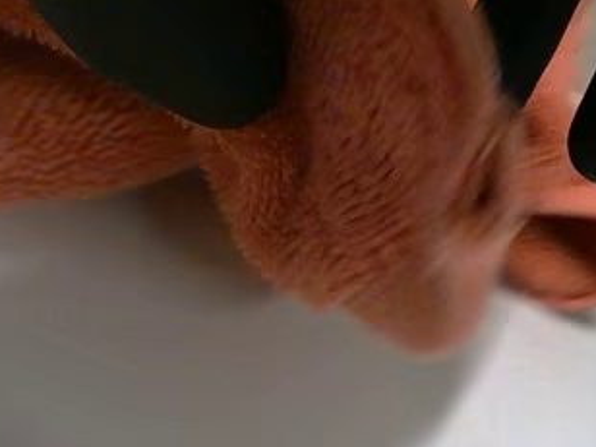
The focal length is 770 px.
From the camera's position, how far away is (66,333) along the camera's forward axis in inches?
5.03

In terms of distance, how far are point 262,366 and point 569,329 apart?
11.5cm

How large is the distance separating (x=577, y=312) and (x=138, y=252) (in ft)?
0.477

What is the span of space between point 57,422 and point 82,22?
6.4 centimetres

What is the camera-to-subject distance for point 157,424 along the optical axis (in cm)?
12.4

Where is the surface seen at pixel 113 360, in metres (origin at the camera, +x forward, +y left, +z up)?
(0.128, 0.029, -0.022)

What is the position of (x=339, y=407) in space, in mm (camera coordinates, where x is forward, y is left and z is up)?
(147, -8, -35)

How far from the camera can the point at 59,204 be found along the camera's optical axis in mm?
148

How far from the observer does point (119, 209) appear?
0.154 meters

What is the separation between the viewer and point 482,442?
16.1cm

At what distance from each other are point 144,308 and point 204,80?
0.067 m

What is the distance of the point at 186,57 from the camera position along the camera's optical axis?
0.080m

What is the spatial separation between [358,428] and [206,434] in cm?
3.2

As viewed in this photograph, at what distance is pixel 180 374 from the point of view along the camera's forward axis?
0.438ft

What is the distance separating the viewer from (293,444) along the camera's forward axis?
13.5 centimetres

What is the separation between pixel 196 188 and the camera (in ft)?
0.559

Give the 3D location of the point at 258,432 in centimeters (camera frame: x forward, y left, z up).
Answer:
(13.3, 0.6, -3.5)
